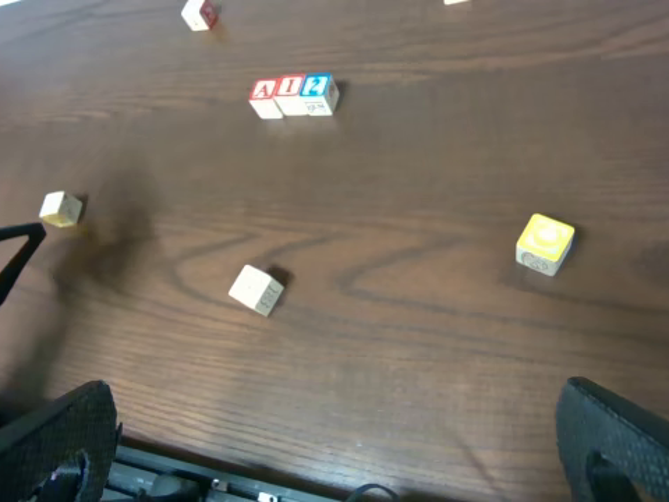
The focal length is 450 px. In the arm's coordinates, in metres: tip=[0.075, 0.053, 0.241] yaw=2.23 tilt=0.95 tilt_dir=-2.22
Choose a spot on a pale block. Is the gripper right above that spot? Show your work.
Pale block: at (319, 92)
Spot straight below the gripper: (459, 460)
Error right in the picture ≈ -0.092 m
Error up in the picture ≈ 0.337 m
Picture right, in the arm's axes = (cos(yaw), sin(yaw)) = (cos(2.23), sin(2.23)) = (-0.612, 0.790)
Picture up, in the arm's axes = (-sin(yaw), cos(yaw)) = (-0.790, -0.612)
Move = error right × picture right + error up × picture up = -0.092 × (-0.612, 0.790) + 0.337 × (-0.790, -0.612) = (-0.210, -0.279) m
Goal = tip + move = (0.075, 0.053) + (-0.210, -0.279) = (-0.135, -0.226) m
Distance to move = √((-0.210)² + (-0.279)²) = 0.349 m
Lined up (within 0.02 m)? 0.349 ≥ 0.02, so no
